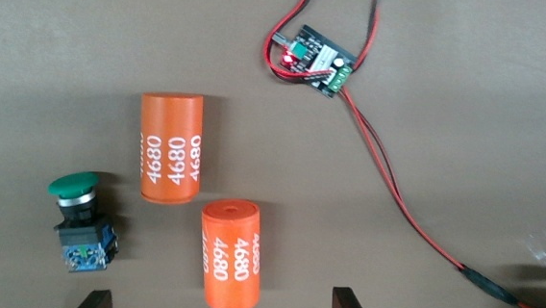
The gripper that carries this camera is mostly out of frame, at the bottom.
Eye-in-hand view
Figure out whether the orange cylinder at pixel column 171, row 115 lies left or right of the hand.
left

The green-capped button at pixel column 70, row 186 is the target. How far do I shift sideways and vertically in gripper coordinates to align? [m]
left 0.130 m, up 0.027 m

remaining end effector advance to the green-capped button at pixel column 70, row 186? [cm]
13.1 cm

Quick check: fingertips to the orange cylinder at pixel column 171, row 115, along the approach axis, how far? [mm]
107 mm

